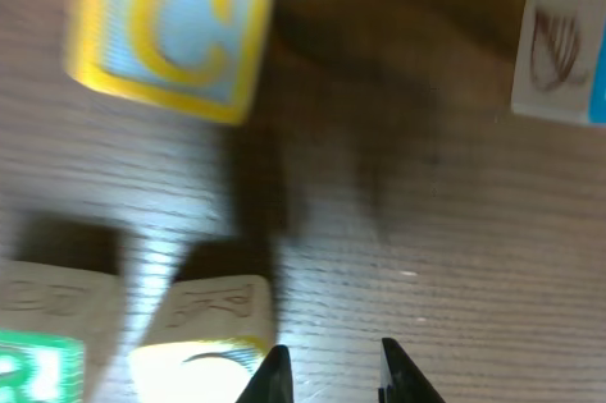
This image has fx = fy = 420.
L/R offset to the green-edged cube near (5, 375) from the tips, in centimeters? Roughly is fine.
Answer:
left: 7
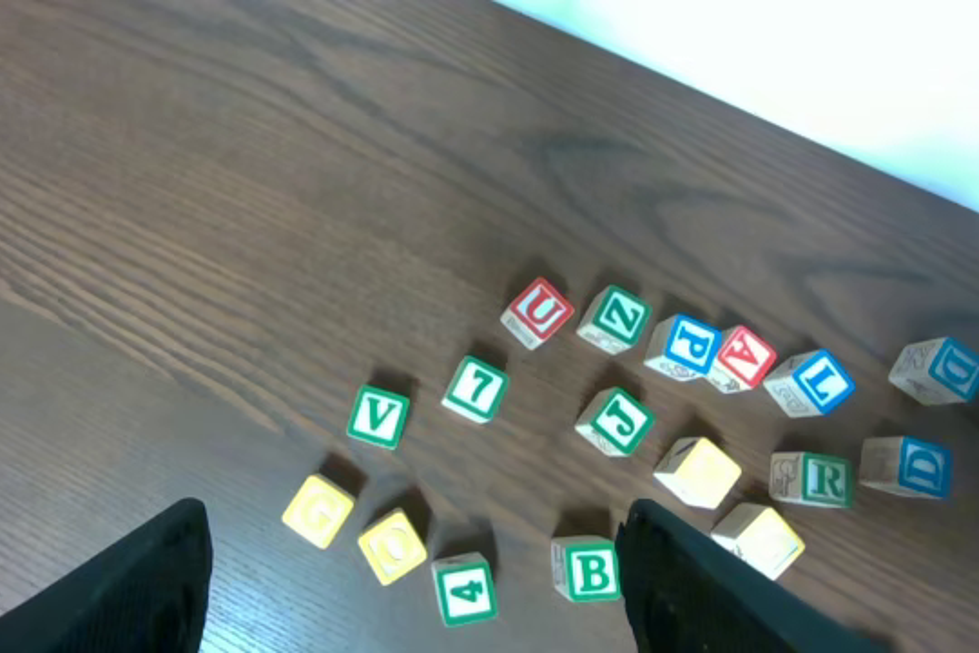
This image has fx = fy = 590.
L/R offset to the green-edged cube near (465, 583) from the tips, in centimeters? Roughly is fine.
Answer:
right: 3
